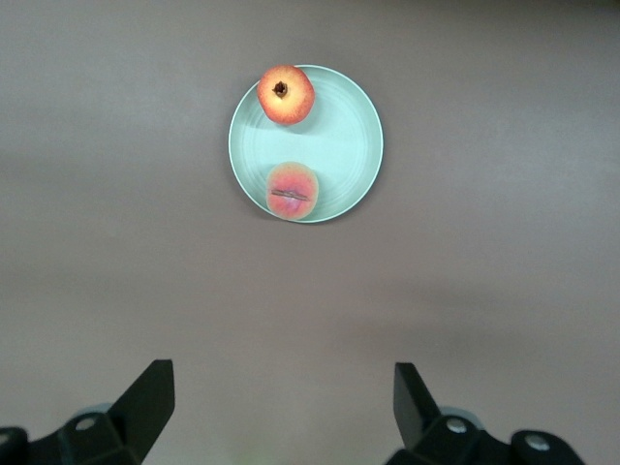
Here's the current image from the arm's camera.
How far is it, along the gripper's heading, from the fingertips to the apple at (285, 89)? Tell me briefly. -> Roughly 339 millimeters.
am I lined up on the peach at (292, 181) to within 44 millimeters
Return a boolean. -> false
After going 200 millimeters forward, am I still short of the peach at (292, 181)? Return a boolean. -> true
How much up-down offset separates the apple at (285, 89) from the TCP's approach line in the tool frame? Answer in a sentence. -> Move 206 millimeters up.
Does the apple at (285, 89) sit on the left-hand side of the gripper in this picture? Return a boolean. -> true
